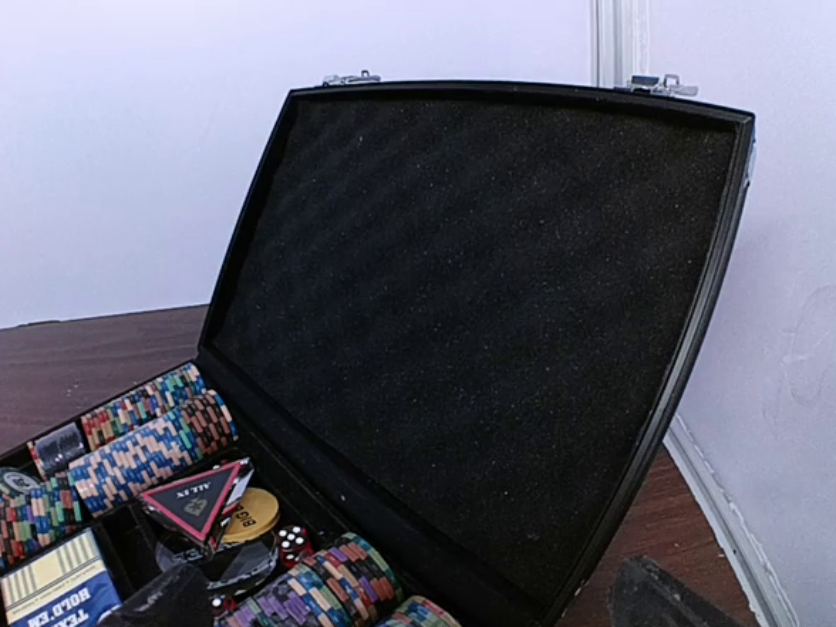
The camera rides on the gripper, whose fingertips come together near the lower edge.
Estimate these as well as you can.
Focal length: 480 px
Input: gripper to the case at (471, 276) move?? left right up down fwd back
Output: 0.026 m to the right, 0.031 m up and 0.129 m forward in the gripper frame.
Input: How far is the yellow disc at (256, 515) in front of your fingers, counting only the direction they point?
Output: Approx. 0.101 m.
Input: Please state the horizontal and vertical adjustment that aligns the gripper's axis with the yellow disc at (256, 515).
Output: To line the gripper up with the yellow disc at (256, 515) in its own frame, it should move 0.073 m to the left and 0.077 m down.
